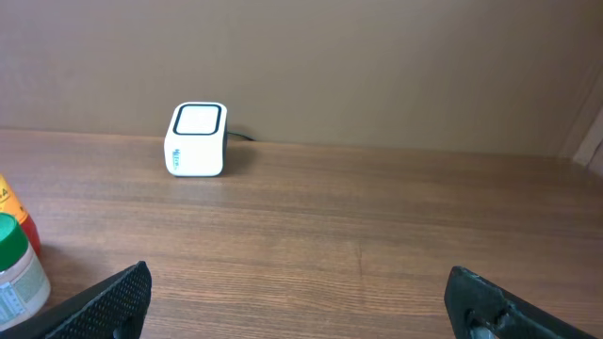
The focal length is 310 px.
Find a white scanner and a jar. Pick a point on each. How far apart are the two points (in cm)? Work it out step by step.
White scanner: at (195, 137), depth ≈ 47.9 cm
Jar: at (24, 281), depth ≈ 23.7 cm
Offset in the image plane ≈ 14.7 cm
Depth offset = 47.9 - 23.7 = 24.2 cm
Total distance = sqrt(offset in the image plane^2 + depth offset^2) = sqrt(14.7^2 + 24.2^2) = 28.3 cm
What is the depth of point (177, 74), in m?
0.579
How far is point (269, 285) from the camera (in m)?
0.308
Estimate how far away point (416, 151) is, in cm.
62.3
